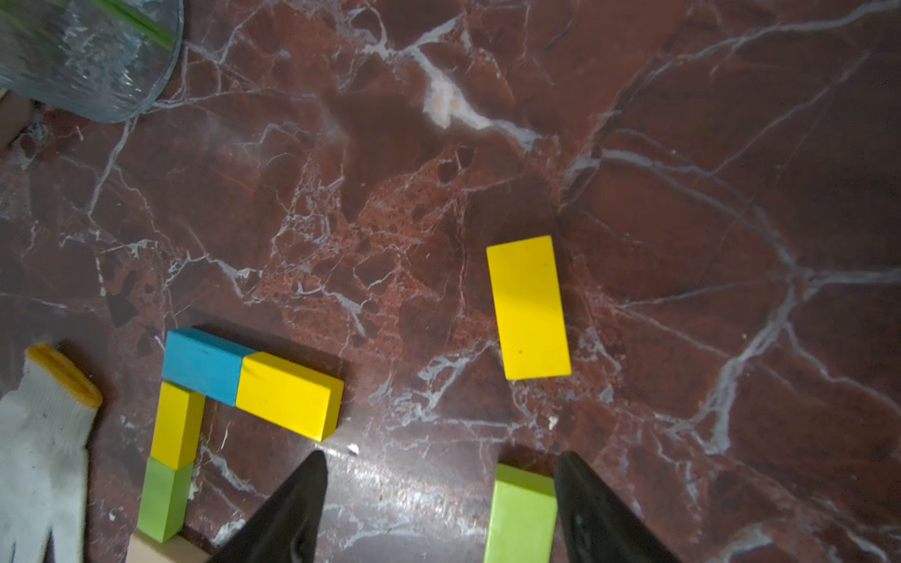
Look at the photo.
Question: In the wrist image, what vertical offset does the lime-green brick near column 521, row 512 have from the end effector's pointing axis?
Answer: Down 0.071 meters

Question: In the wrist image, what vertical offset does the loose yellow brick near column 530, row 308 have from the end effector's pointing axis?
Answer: Up 0.012 meters

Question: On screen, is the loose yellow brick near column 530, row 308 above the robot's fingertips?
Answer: Yes

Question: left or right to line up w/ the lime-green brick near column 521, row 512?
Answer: Right

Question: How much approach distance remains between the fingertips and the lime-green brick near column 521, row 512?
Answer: 0.027 meters

